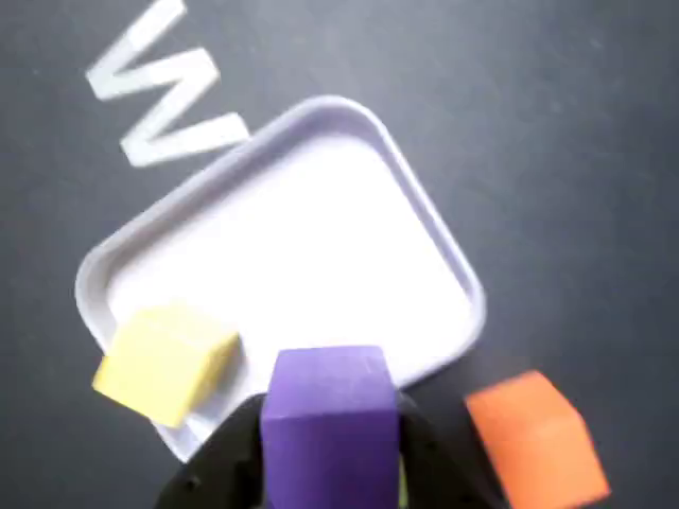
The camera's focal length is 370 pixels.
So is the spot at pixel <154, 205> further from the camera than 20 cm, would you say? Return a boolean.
false
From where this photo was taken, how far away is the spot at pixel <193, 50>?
11.4 cm
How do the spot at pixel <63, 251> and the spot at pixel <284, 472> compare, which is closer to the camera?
the spot at pixel <284, 472>
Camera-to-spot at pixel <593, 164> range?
11.2 cm
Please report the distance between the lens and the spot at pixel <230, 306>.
12.5 cm
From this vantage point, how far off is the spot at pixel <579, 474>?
9.4 cm
